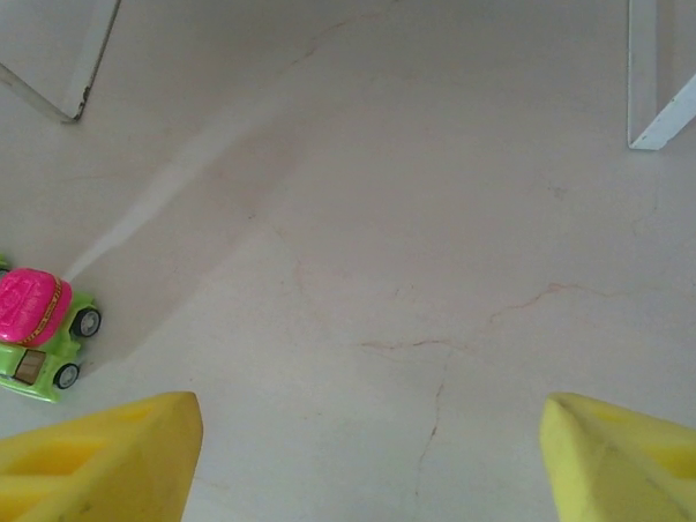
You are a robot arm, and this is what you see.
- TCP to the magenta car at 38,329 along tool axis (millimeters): 74
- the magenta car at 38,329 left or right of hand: left
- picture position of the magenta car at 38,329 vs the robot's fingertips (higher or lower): higher
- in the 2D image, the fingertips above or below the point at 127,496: above
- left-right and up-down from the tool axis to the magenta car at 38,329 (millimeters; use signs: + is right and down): [-130, 33]
